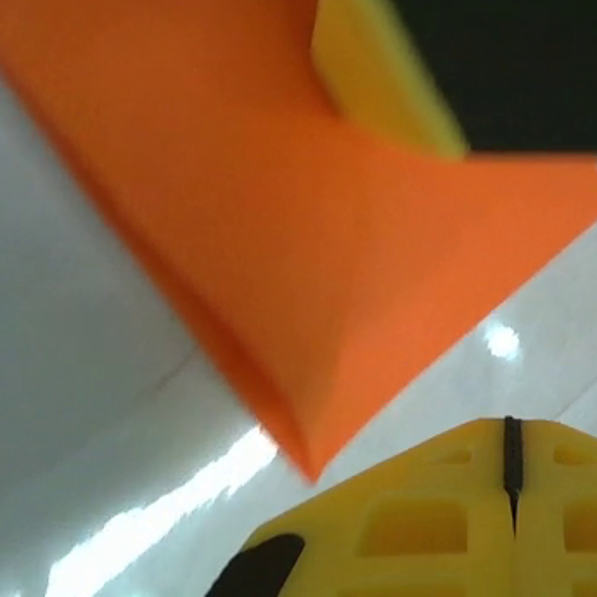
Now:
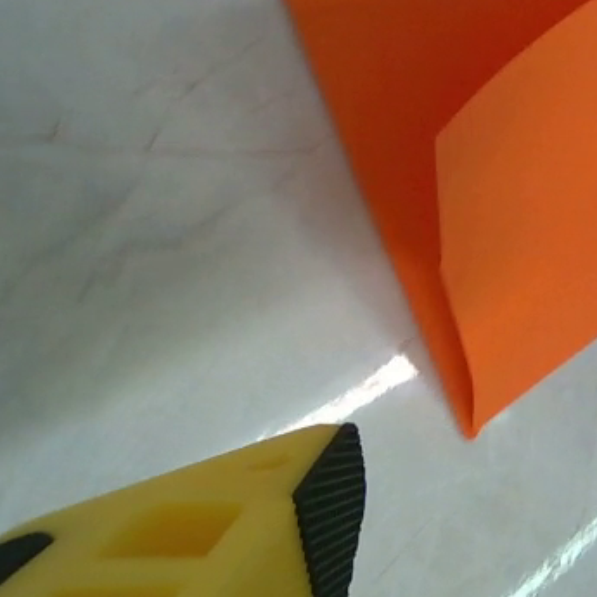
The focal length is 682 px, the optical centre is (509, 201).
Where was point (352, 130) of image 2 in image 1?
[24, 83]
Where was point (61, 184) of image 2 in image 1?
out of view
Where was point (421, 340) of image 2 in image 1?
[203, 356]
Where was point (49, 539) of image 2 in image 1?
on the gripper
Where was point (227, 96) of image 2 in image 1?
out of view
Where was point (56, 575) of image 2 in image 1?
on the gripper
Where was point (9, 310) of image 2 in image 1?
out of view
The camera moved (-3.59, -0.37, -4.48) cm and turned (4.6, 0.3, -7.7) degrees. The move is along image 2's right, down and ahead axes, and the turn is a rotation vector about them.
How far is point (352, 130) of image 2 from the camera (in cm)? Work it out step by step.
Same point in image 1: (24, 83)
Lens distortion: too large to triangulate
Depth ≈ 14.5 cm
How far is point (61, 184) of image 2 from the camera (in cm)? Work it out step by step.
Same point in image 1: out of view, so can't triangulate
Depth ≈ 11.5 cm
